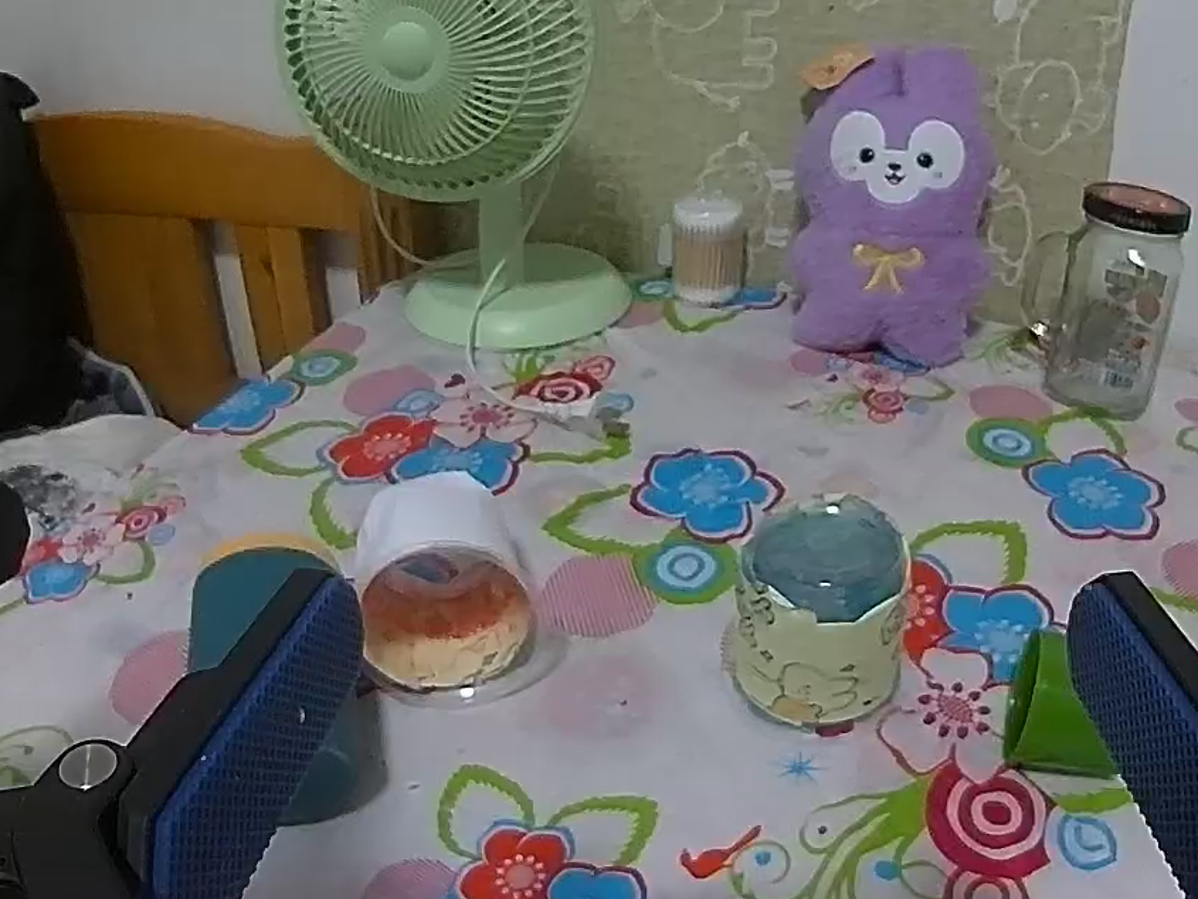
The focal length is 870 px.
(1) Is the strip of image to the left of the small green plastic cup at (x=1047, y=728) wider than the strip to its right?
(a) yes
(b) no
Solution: (a)
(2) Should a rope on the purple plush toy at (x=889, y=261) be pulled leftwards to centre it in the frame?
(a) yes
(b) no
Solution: (a)
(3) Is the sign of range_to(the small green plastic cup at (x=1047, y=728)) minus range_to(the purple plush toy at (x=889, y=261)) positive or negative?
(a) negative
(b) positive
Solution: (a)
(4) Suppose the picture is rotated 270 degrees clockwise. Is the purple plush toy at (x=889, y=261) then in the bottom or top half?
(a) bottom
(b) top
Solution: (b)
